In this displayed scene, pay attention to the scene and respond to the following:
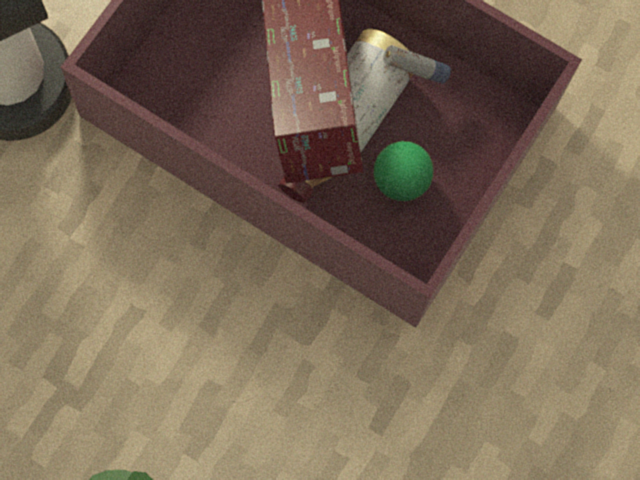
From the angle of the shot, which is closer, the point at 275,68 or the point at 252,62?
the point at 275,68

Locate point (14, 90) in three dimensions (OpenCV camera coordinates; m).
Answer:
(-0.279, -0.137, 1.254)

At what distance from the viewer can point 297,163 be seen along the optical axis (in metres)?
1.195

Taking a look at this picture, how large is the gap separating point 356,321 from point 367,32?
10.68 inches

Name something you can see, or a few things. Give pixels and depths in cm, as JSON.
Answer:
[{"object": "battery", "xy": [416, 64], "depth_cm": 126.6}, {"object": "box", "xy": [311, 89], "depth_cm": 118.8}]

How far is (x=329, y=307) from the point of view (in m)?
1.273

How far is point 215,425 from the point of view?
4.069 feet

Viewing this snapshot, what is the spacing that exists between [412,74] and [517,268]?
20.8 centimetres

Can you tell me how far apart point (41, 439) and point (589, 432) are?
1.625 ft

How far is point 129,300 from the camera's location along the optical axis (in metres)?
1.269

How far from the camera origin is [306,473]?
1231mm

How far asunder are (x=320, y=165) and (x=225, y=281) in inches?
6.15

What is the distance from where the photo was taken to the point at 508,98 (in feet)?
4.371

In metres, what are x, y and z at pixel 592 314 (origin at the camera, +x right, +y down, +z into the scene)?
(0.254, 0.069, 1.279)

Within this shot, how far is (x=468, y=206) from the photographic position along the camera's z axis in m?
1.301

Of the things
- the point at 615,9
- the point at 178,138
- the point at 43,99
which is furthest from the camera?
the point at 615,9

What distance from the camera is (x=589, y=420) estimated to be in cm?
125.2

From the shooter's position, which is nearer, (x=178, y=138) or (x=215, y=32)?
(x=178, y=138)
